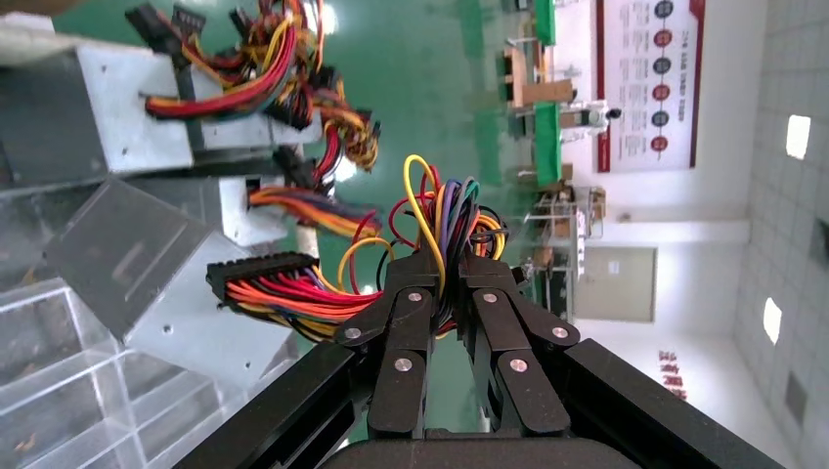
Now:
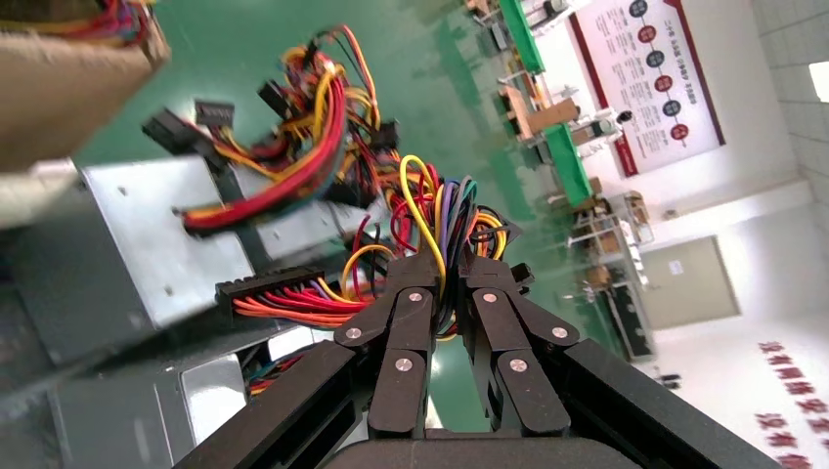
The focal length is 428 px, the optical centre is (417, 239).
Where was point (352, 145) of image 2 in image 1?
[295, 77]
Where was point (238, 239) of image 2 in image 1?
[185, 128]
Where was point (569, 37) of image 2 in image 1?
[589, 17]
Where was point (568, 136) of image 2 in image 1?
[556, 116]
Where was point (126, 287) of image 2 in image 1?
[92, 140]
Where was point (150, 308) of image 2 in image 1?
[108, 160]
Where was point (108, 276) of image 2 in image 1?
[79, 127]
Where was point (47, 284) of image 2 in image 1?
[25, 120]
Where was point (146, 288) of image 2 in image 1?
[108, 145]
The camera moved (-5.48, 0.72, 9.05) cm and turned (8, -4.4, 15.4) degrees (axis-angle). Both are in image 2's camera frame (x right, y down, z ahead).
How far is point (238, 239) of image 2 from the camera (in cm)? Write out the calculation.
Match in image 1: (185, 128)
Lens distortion: small
With the camera's turn undone = (185, 128) rotated by (-8, 4.4, -15.4) degrees = (217, 249)
Shift in x = 217 − 238 = -21 px
Pixels from centre = 217 − 417 = -200 px
Depth = (focal length × move right − pixels from centre × move ahead) / shift = (428 × (-5.48) − (-200) × 9.05) / (-21) = (-2345.44 − (-1810)) / (-21) = -535.44 / (-21) = 25.5 cm
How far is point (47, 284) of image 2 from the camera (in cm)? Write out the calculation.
Match in image 1: (25, 120)
Lens distortion: small
With the camera's turn undone = (25, 120) rotated by (-8, 4.4, -15.4) degrees = (77, 282)
Shift in x = 77 − 47 = 30 px
Pixels from centre = 77 − 417 = -340 px
Depth = (focal length × move right − pixels from centre × move ahead) / shift = (428 × (-5.48) − (-340) × 9.05) / 30 = (-2345.44 − (-3077)) / 30 = 731.56 / 30 = 24.4 cm
